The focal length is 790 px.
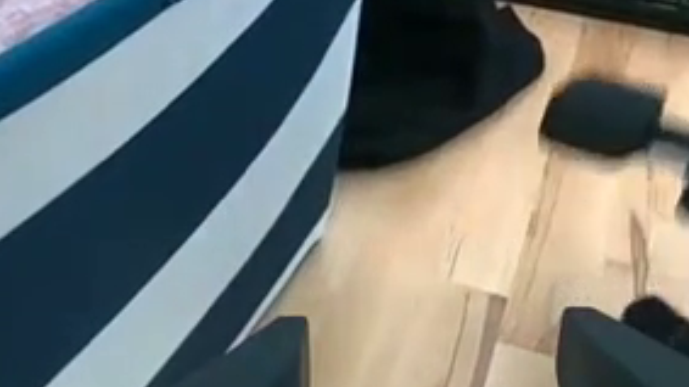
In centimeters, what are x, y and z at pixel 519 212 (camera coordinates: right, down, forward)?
(10.6, 1.2, 47.4)

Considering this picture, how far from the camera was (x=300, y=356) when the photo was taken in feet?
0.308

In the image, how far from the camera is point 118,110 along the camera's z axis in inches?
6.94

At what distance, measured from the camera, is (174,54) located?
0.188 meters

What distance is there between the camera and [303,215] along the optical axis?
39.4 centimetres

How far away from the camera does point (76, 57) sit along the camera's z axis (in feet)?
0.496

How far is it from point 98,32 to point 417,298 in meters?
0.297

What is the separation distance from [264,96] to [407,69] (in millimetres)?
287

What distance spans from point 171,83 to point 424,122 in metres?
0.336

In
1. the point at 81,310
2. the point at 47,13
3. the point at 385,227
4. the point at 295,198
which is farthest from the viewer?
the point at 385,227

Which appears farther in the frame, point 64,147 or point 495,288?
point 495,288

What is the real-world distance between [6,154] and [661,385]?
119mm

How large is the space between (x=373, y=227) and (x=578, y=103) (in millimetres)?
186

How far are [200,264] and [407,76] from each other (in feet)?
0.956

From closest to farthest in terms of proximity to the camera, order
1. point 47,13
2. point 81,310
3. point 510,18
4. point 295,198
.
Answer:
point 81,310
point 47,13
point 295,198
point 510,18

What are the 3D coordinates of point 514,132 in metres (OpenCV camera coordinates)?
(0.115, -0.041, 0.531)

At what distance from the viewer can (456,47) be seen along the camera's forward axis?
1.721ft

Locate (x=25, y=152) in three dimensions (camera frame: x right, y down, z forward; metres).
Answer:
(-0.060, -0.008, 0.152)

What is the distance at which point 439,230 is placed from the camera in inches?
18.21

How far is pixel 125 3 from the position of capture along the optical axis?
157 mm

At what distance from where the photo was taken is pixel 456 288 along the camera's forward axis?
1.406 feet

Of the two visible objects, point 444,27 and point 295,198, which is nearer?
point 295,198

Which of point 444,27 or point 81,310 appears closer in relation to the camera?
point 81,310
